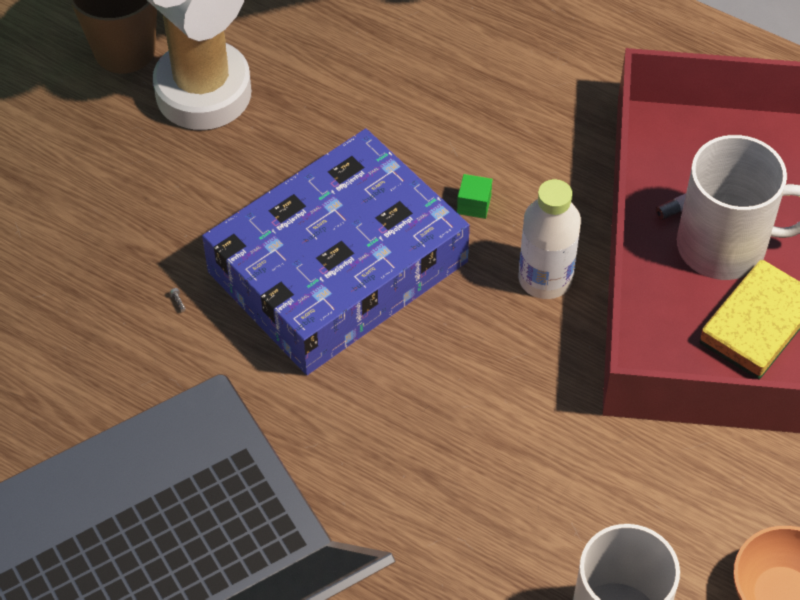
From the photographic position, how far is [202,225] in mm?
1773

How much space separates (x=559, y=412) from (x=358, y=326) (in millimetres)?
202

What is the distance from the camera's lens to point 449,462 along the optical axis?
162.7 centimetres

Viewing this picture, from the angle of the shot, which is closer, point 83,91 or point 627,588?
point 627,588

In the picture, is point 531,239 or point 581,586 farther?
point 531,239

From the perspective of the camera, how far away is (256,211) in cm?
170.5

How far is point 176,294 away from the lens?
172.0 cm

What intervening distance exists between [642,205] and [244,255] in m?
0.400

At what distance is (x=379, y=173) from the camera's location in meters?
1.729

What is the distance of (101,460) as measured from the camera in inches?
63.57

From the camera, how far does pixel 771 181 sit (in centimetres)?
169.9

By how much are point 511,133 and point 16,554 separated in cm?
65.0

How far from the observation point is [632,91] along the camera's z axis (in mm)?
1844

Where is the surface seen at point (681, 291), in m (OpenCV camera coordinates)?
(0.268, -0.008, 1.725)

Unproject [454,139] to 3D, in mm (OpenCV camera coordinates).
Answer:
(55, -162, 1832)

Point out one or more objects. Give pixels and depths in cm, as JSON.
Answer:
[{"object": "cube", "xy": [474, 196], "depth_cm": 175.6}, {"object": "box", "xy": [336, 250], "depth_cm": 168.0}]

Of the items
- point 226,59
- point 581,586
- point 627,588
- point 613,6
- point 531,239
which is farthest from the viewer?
point 613,6

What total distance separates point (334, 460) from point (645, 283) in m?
0.350
